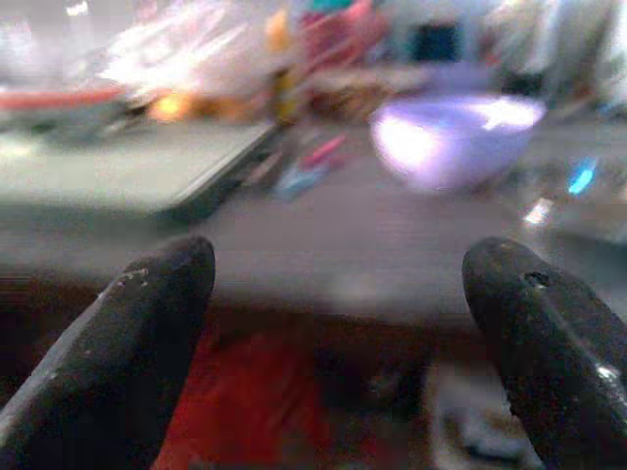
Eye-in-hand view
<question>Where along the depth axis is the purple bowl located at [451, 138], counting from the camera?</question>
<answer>29.3 centimeters.</answer>
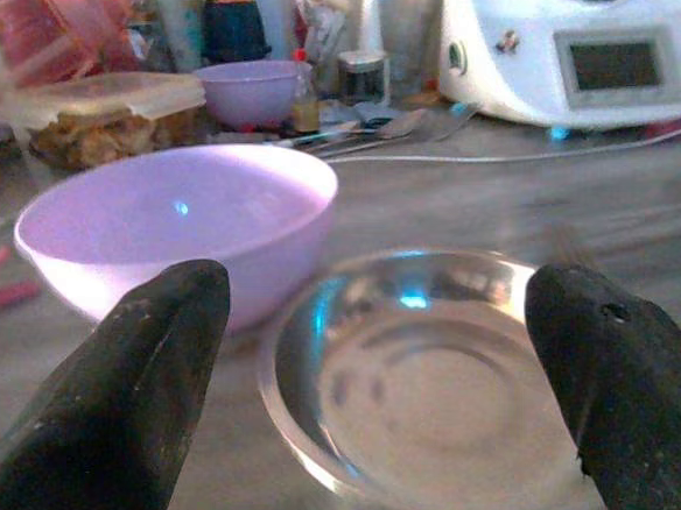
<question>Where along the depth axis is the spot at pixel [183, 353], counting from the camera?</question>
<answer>7.6 centimeters.</answer>
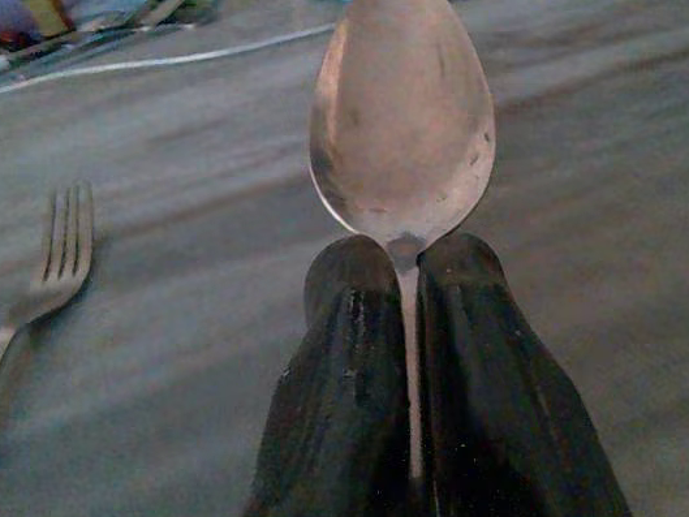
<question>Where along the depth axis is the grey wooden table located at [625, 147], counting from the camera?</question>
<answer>16.0 centimeters.</answer>
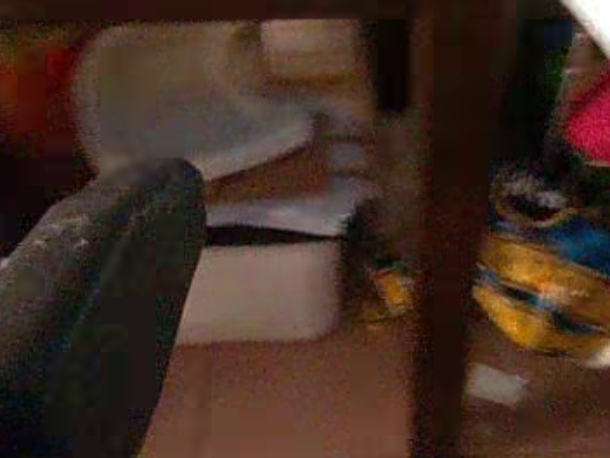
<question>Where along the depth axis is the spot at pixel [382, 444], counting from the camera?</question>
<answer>90.6 centimeters.</answer>
